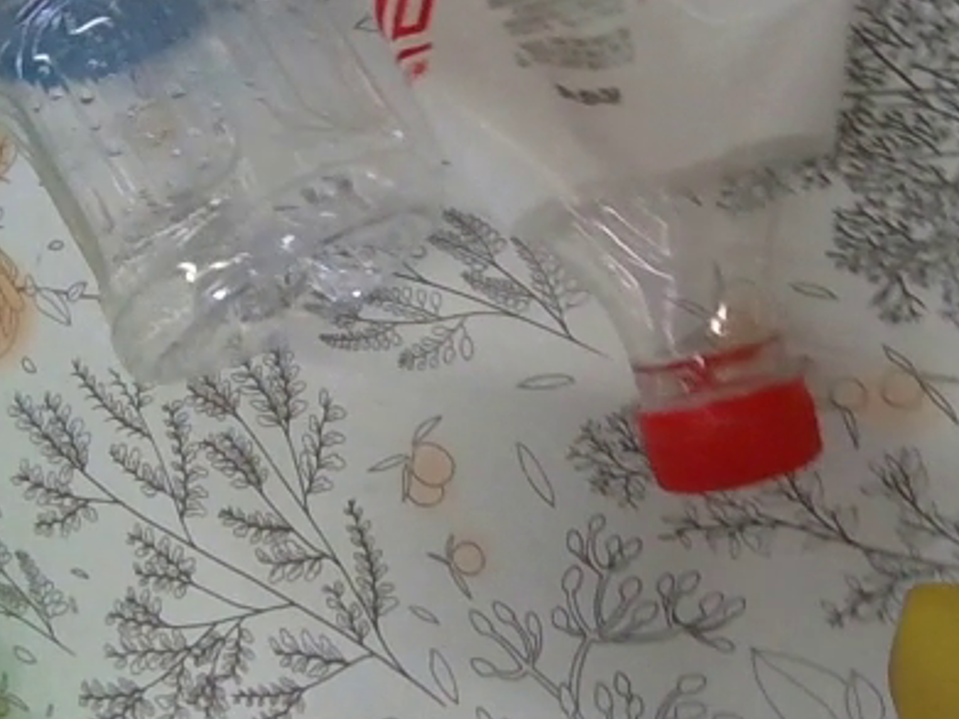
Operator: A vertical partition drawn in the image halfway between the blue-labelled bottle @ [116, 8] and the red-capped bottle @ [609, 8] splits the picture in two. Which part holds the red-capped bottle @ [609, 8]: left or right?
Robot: Right
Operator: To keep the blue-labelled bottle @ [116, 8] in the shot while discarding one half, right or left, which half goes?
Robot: Right
